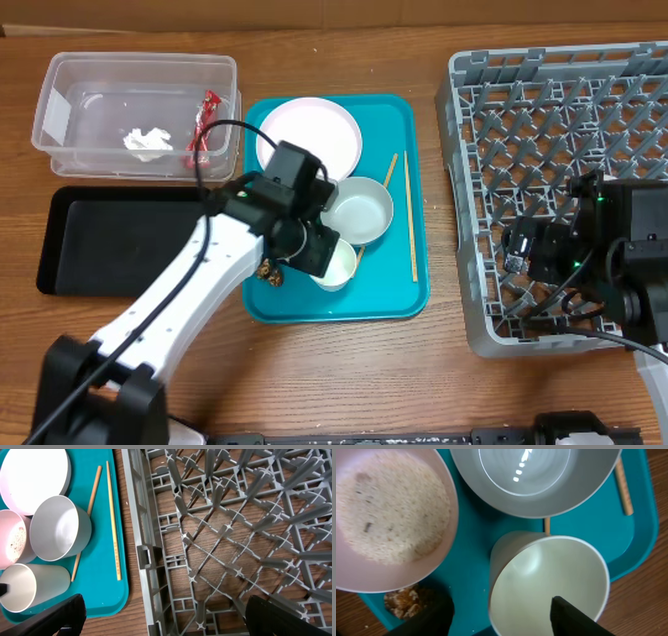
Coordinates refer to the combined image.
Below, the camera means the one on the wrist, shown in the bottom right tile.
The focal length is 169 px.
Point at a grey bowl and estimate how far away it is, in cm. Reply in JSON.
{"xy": [533, 475], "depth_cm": 15.9}
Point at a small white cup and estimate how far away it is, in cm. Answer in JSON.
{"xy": [548, 578], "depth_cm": 15.7}
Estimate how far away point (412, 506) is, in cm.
13.6
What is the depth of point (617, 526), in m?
0.194
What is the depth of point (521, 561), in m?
0.177
